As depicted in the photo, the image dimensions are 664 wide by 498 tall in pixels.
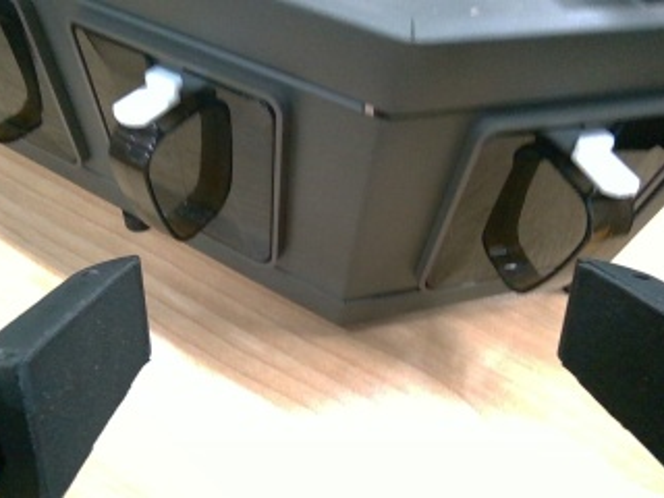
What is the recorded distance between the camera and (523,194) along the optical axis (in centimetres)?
14.7

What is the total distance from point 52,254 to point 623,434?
0.256 m

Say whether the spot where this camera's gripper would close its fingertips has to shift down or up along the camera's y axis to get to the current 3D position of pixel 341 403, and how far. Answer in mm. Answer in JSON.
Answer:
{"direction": "down", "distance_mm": 53}

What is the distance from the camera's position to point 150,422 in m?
0.163

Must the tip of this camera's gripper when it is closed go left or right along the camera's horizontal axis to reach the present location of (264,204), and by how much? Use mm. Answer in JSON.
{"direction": "left", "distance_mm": 26}

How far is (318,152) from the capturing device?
0.125m

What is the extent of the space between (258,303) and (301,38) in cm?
12.4

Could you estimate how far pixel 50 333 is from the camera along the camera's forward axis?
6.1 centimetres

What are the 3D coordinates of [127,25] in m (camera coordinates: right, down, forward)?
(-0.060, -0.065, 0.129)

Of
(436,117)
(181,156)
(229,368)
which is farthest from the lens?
(229,368)

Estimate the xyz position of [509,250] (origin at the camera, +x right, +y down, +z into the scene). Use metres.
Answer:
(0.064, 0.000, 0.167)

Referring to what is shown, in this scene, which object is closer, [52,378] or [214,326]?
[52,378]

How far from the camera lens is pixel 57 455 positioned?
6.2cm

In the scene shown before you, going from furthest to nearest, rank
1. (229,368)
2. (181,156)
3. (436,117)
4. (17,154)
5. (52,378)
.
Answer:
(17,154), (229,368), (181,156), (436,117), (52,378)

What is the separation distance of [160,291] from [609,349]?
0.172 m

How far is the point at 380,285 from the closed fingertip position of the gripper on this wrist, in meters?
0.059

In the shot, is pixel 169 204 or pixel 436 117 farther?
pixel 169 204

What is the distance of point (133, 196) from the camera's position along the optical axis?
139 mm

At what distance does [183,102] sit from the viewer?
131 mm

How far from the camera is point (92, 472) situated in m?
0.151

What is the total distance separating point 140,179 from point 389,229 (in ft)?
0.252

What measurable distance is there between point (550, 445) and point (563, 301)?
0.072m

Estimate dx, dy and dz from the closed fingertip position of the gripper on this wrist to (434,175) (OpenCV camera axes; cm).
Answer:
(2.5, -2.8, 1.6)

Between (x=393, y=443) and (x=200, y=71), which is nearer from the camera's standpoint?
(x=200, y=71)

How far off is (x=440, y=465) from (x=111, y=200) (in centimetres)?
18.9

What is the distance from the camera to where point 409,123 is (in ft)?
0.364

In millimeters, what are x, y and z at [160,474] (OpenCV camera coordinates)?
(-59, 78, 153)
